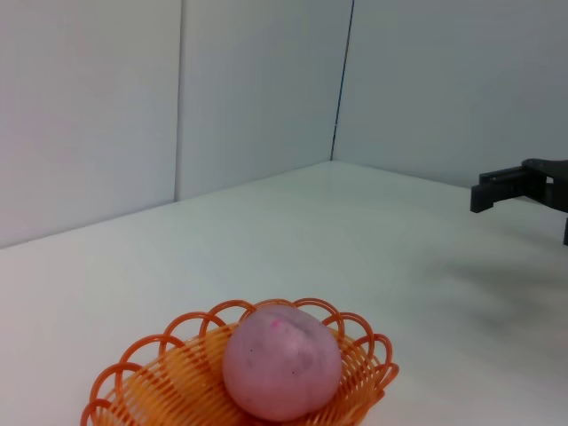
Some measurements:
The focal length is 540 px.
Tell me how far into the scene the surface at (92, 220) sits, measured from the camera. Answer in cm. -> Somewhere near 54.9 cm.
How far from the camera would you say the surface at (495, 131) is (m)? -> Around 0.787 m.
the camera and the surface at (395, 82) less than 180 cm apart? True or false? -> true
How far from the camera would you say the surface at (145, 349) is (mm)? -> The surface at (145, 349) sits about 351 mm away.
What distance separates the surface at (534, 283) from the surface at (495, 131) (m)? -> They're about 0.345 m apart.
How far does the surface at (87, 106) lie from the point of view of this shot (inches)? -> The depth is 19.8 in.
